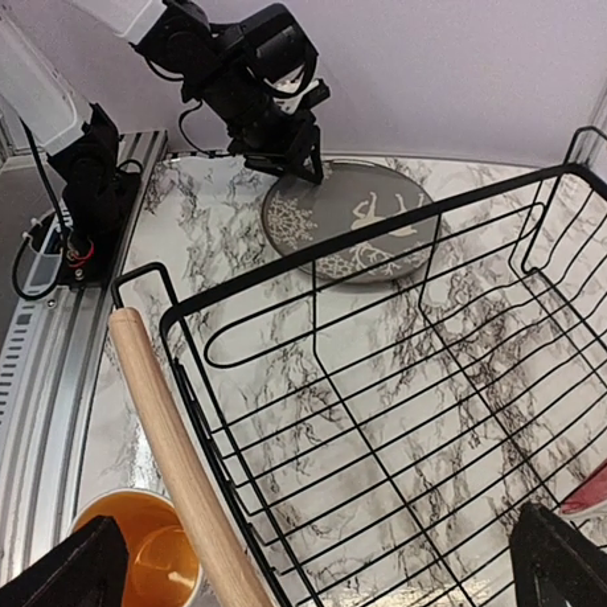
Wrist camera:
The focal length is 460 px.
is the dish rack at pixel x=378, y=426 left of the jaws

No

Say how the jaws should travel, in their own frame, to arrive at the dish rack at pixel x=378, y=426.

Right by 5.9 cm, then down by 18.0 cm, then forward by 25.0 cm

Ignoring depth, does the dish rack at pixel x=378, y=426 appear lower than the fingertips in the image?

No

